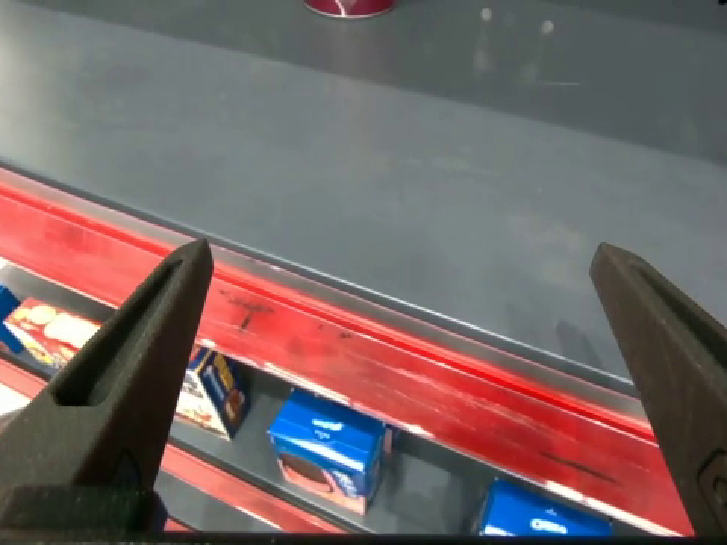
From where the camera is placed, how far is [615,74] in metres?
0.282

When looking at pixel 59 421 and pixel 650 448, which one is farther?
pixel 650 448

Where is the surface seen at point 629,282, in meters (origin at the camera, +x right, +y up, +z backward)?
(0.057, -0.002, -0.106)

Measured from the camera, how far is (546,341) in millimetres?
173

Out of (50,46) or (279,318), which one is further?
(50,46)

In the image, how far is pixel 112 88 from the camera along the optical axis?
0.279 m

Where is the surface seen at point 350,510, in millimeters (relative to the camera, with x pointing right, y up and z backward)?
(-13, -250, -519)

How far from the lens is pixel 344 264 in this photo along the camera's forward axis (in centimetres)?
19.6

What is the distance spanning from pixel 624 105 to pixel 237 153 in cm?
20.5

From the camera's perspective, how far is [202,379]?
18.67 inches

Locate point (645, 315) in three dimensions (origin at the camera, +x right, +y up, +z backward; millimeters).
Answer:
(57, -9, -99)

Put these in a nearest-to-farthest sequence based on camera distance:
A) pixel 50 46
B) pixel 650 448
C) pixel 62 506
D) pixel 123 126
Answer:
1. pixel 62 506
2. pixel 650 448
3. pixel 123 126
4. pixel 50 46

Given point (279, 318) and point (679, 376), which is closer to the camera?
point (679, 376)

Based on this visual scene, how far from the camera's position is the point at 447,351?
17.3 centimetres

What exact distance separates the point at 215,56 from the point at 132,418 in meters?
0.274

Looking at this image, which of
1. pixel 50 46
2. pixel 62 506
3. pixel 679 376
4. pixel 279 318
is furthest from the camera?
pixel 50 46

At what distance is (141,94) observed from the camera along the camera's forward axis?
0.274 meters

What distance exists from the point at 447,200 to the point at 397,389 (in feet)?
0.281

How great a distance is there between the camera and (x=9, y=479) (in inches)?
2.53

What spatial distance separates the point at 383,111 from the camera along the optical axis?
0.262 m

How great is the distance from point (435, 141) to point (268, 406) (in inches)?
17.31

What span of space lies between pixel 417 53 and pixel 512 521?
353 millimetres

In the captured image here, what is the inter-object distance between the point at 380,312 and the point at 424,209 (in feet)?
0.186
